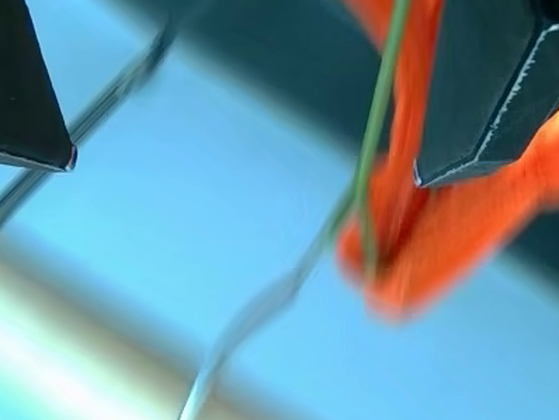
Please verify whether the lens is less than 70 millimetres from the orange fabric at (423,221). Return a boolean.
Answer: false
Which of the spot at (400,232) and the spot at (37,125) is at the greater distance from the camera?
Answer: spot at (400,232)
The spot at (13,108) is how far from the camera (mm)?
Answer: 88
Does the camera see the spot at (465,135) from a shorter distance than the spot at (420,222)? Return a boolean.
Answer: true
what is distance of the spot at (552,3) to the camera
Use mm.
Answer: 59
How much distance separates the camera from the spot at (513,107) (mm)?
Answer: 69
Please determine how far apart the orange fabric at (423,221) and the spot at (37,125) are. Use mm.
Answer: 101
